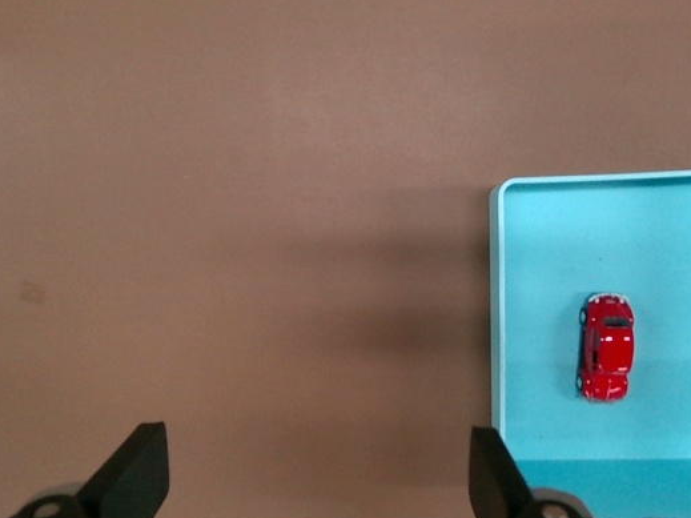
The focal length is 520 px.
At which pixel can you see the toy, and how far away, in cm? (x=609, y=348), 49cm
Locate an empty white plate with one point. empty white plate not found
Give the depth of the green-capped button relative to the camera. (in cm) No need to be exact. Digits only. not in frame
